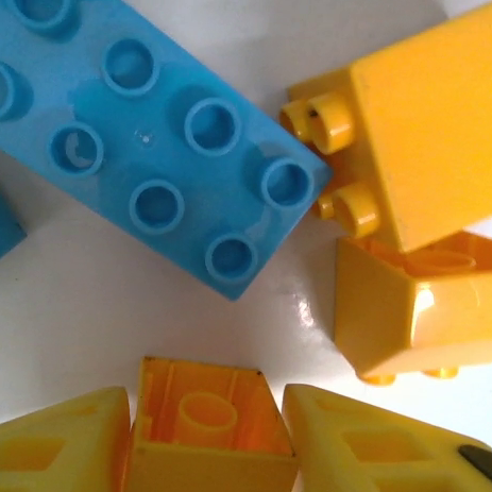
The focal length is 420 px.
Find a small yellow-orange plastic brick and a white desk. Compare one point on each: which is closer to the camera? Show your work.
Small yellow-orange plastic brick: at (214, 444), depth ≈ 8.0 cm
White desk: at (124, 327), depth ≈ 10.1 cm
Comparison: 8.0 < 10.1
Answer: small yellow-orange plastic brick
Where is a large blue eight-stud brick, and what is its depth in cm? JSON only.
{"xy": [139, 156], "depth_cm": 7.1}
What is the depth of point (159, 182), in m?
0.069
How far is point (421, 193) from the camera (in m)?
0.066
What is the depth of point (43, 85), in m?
0.067
